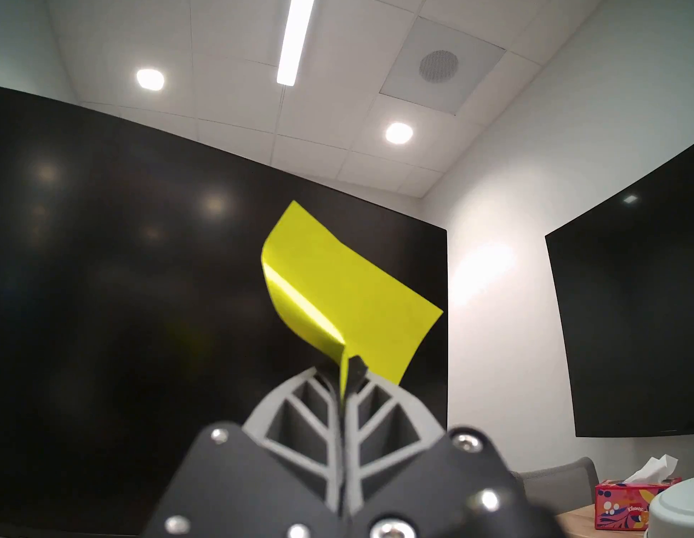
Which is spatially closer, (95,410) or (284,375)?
(95,410)

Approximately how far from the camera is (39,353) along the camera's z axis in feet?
0.706

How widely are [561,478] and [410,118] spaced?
7.666 ft

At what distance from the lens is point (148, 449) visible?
0.243 meters

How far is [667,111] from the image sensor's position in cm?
118.2

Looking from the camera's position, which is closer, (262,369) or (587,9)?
(262,369)

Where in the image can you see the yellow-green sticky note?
(344, 299)

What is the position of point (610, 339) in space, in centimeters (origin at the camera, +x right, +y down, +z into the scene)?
(104.9, 28.0, 126.6)

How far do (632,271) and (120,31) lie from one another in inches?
114.93

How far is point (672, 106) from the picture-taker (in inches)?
45.66

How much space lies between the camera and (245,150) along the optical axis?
9.421 feet

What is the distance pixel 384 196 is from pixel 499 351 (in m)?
1.830

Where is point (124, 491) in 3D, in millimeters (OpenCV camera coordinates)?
(-168, 167, 226)

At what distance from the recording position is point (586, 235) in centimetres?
144.3

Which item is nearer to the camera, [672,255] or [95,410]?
[95,410]

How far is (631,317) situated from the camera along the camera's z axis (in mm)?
1190

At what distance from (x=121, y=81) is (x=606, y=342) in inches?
125.68

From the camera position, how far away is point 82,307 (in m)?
0.239
